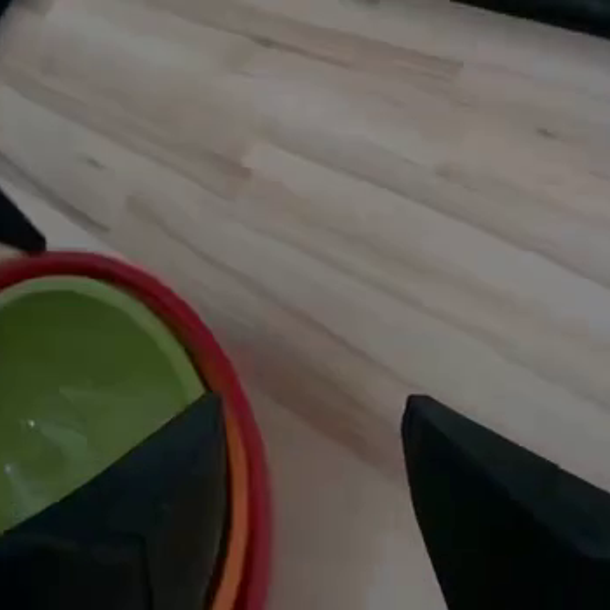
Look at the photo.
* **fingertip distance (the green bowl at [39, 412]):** 25.7 cm
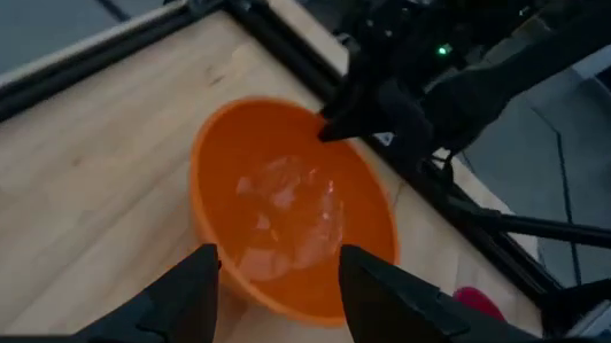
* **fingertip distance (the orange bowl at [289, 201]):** 29.3 cm
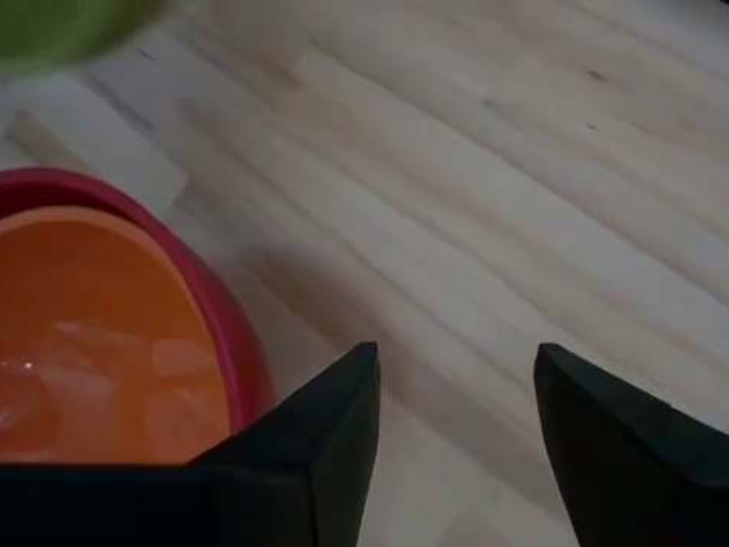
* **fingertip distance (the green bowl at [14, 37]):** 36.3 cm
